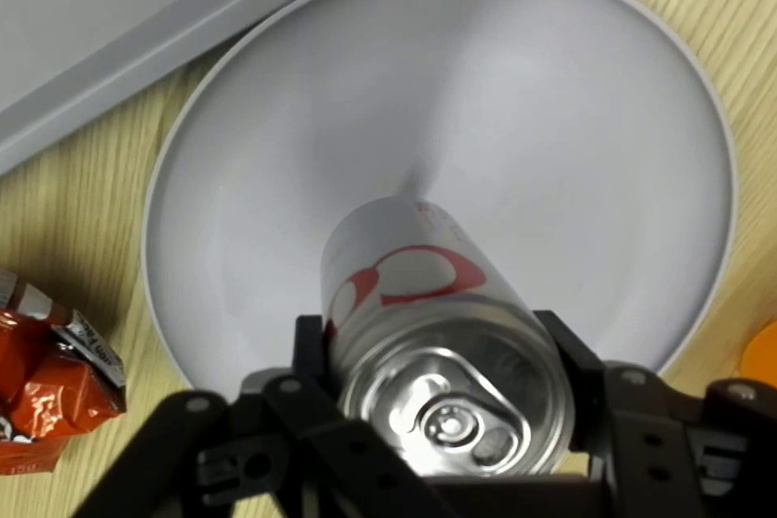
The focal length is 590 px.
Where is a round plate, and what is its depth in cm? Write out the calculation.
Position in the image: (522, 109)
Endpoints: (146, 207), (734, 167)
Size in the image = sqrt((734 - 146)**2 + (207 - 167)**2) = 589 px
Actual size ~ 24.8 cm
Depth = focal length * actual size / size in the image = 590 * 24.8 / 589 = 24.8 cm
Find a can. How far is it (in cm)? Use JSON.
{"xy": [446, 367], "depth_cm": 13.3}
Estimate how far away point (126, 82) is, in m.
0.22
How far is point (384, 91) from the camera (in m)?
0.24
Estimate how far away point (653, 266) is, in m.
0.28
